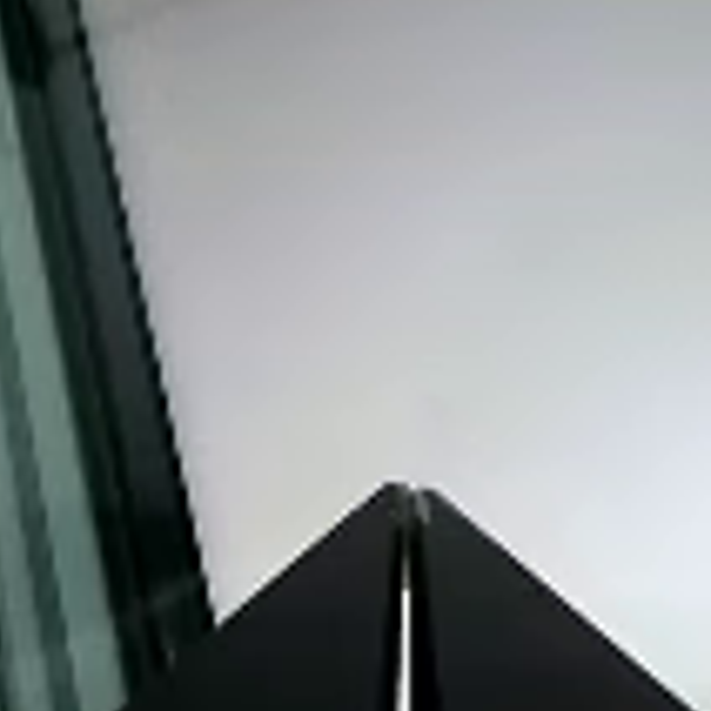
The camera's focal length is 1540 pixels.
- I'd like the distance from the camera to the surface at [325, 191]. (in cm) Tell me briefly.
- From where the picture was taken, the surface at [325, 191] is about 48.5 centimetres away.
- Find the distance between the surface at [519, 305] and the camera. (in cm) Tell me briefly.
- From where the picture was taken, the surface at [519, 305] is about 44.5 centimetres away.
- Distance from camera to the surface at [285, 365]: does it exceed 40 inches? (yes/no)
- No.
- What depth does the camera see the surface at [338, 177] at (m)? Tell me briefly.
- The depth of the surface at [338, 177] is 0.485 metres.
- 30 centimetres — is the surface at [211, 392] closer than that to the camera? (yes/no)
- No.
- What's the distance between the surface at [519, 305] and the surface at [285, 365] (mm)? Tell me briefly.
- The straight-line distance between the surface at [519, 305] and the surface at [285, 365] is 72 millimetres.
